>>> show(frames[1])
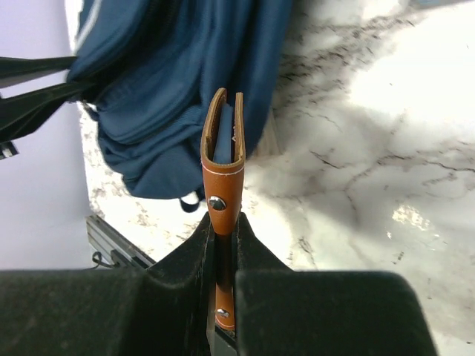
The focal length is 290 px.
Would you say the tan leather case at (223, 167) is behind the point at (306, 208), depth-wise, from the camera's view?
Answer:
no
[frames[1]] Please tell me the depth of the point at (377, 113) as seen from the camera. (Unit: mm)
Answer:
170 mm
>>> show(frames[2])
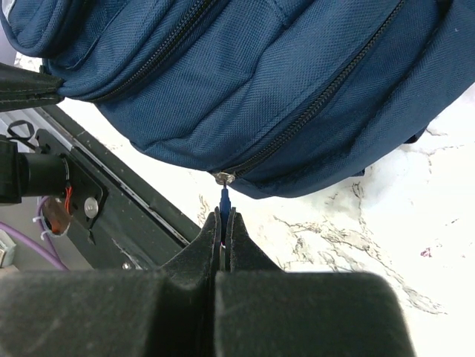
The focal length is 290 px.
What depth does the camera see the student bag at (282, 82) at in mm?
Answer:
119 mm
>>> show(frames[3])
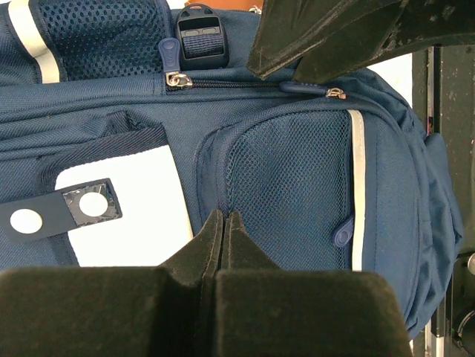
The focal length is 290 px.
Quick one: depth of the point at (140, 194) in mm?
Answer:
175 mm
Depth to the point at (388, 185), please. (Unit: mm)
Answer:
207 mm
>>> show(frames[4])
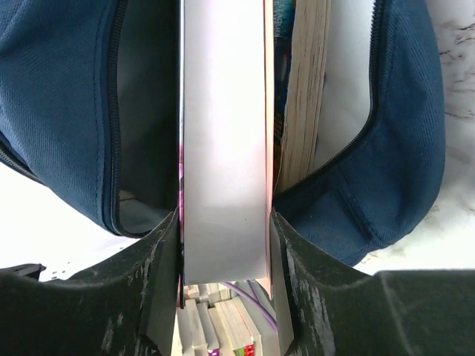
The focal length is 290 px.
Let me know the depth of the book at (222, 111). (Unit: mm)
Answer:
133 mm
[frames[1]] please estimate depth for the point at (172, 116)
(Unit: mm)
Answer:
196 mm
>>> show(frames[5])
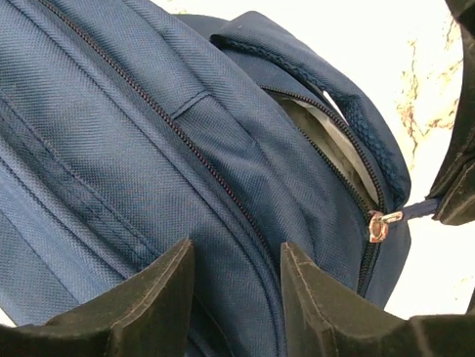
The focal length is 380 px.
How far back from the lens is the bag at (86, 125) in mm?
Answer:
146 mm
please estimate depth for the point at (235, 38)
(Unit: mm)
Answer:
212 mm
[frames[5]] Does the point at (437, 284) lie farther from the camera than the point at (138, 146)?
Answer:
yes
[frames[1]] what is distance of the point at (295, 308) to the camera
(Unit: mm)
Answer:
30 mm
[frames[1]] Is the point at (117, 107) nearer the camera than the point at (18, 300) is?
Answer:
no
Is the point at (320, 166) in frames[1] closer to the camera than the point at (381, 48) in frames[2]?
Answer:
no
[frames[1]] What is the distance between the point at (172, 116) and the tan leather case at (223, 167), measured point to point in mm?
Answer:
121 mm
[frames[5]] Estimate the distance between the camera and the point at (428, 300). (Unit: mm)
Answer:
250 mm
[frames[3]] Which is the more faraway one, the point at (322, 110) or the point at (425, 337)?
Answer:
the point at (425, 337)
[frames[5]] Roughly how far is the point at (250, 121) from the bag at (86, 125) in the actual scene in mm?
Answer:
65 mm
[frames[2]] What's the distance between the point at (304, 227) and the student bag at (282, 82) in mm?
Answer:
176 mm
